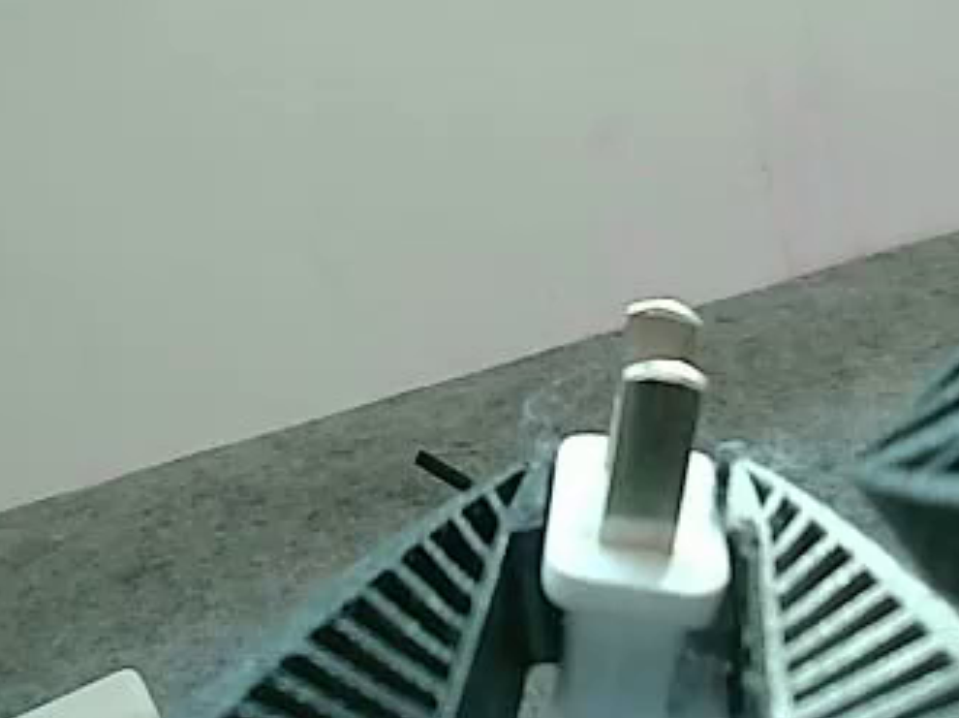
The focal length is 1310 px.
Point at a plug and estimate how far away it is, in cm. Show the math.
Position in the image: (637, 553)
Edges: (547, 594), (722, 594)
Span in pixels = 722 − 547 = 175 px
Actual span ≈ 1.6 cm
Distance from the camera = focal length × actual span ÷ span in pixels = 1310 × 1.6 ÷ 175 = 12.0 cm
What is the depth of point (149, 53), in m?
0.43
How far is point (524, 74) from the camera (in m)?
0.51
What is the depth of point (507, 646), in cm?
11.6
